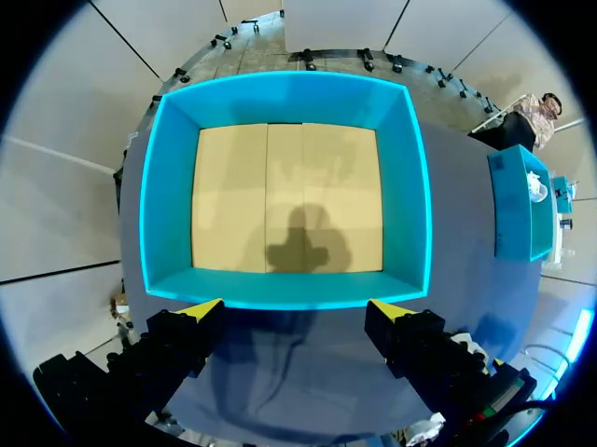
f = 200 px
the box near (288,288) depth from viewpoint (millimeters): 256
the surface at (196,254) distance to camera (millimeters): 337
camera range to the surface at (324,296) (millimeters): 225
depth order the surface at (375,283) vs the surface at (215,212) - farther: surface at (215,212)
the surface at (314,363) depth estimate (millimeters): 342
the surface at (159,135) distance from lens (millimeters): 216
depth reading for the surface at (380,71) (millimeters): 1135
